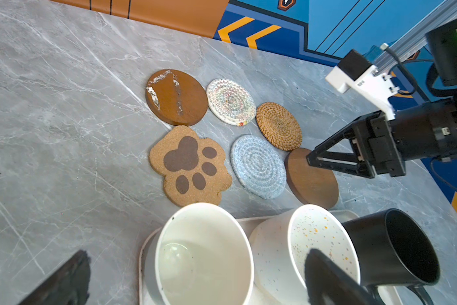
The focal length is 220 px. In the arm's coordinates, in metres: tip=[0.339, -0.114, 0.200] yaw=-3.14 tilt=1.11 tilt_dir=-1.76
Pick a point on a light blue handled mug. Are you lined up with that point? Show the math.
Light blue handled mug: pixel (198, 271)
Where the gripper would land if lowered vertically: (154, 280)
Error right in the image ≈ 0.069 m
Error up in the image ≈ 0.016 m
Image right, in the arm's axes = (cos(yaw), sin(yaw)) = (cos(-3.14), sin(-3.14)) = (-1.000, -0.002)
Image up, in the arm's axes = (-sin(yaw), cos(yaw)) = (0.002, -1.000)
Move = error right * image right + error up * image up = 0.069 * (-1.000, -0.002) + 0.016 * (0.002, -1.000) = (-0.069, -0.016) m
Target = tip + move = (0.339, -0.114) + (-0.069, -0.016) = (0.270, -0.130) m
Length of the move = sqrt((-0.069)^2 + (-0.016)^2) = 0.071 m
Lined up (within 0.02 m)? 0.071 >= 0.02, so no
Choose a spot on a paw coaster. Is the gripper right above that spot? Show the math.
Paw coaster: pixel (187, 158)
Where the gripper would land if lowered vertically: (154, 280)
Error right in the image ≈ 0.054 m
Error up in the image ≈ 0.153 m
Image right, in the arm's axes = (cos(yaw), sin(yaw)) = (cos(-3.14), sin(-3.14)) = (-1.000, -0.002)
Image up, in the arm's axes = (-sin(yaw), cos(yaw)) = (0.002, -1.000)
Move = error right * image right + error up * image up = 0.054 * (-1.000, -0.002) + 0.153 * (0.002, -1.000) = (-0.054, -0.153) m
Target = tip + move = (0.339, -0.114) + (-0.054, -0.153) = (0.285, -0.267) m
Length of the move = sqrt((-0.054)^2 + (-0.153)^2) = 0.162 m
Lined up (within 0.02 m)? 0.162 >= 0.02, so no
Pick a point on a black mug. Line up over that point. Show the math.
Black mug: pixel (397, 256)
Where the gripper would land if lowered vertically: (154, 280)
Error right in the image ≈ 0.279 m
Error up in the image ≈ 0.027 m
Image right, in the arm's axes = (cos(yaw), sin(yaw)) = (cos(-3.14), sin(-3.14)) = (-1.000, -0.002)
Image up, in the arm's axes = (-sin(yaw), cos(yaw)) = (0.002, -1.000)
Move = error right * image right + error up * image up = 0.279 * (-1.000, -0.002) + 0.027 * (0.002, -1.000) = (-0.279, -0.028) m
Target = tip + move = (0.339, -0.114) + (-0.279, -0.028) = (0.060, -0.142) m
Length of the move = sqrt((-0.279)^2 + (-0.028)^2) = 0.280 m
Already lined up (within 0.02 m)? 0.280 >= 0.02, so no
